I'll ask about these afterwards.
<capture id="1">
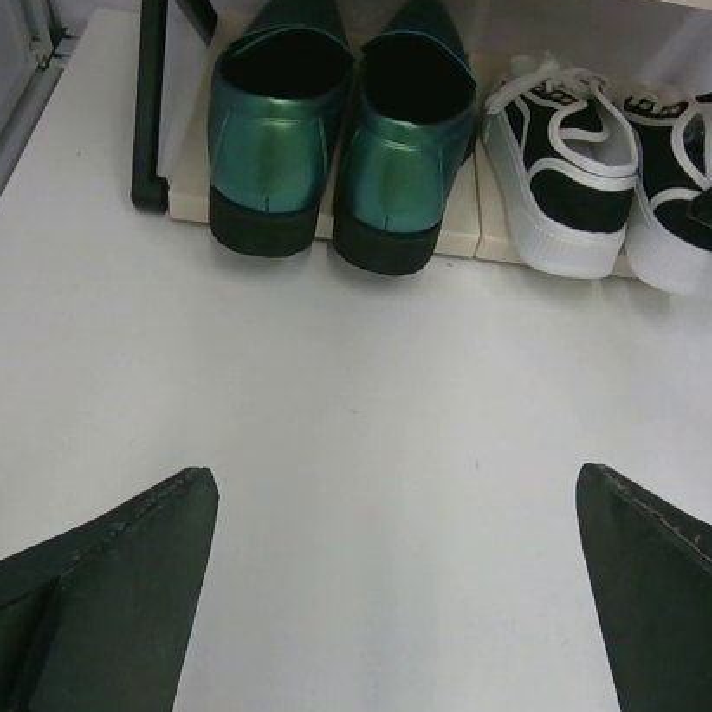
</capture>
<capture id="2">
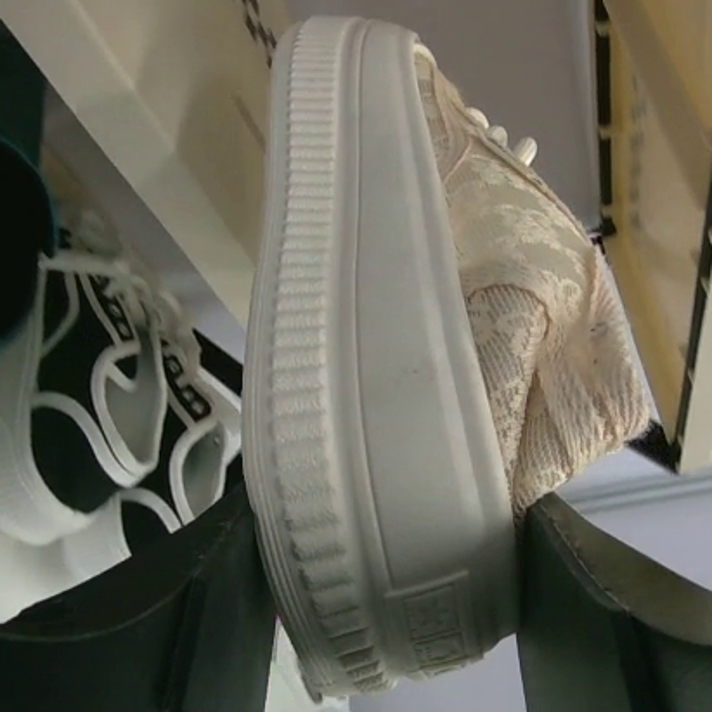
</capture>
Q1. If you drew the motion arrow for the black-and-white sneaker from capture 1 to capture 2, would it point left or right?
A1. left

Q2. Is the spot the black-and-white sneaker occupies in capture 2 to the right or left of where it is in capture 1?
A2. left

